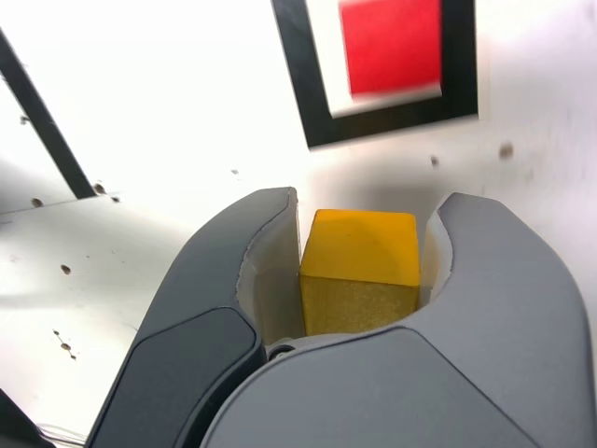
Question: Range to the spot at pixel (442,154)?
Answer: 21 cm or so.

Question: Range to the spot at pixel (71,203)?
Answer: 29 cm or so.

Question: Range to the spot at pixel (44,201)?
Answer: 29 cm or so.

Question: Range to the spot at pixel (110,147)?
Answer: 25 cm or so.

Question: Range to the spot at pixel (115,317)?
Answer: 35 cm or so.

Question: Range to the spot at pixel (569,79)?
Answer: 18 cm or so.

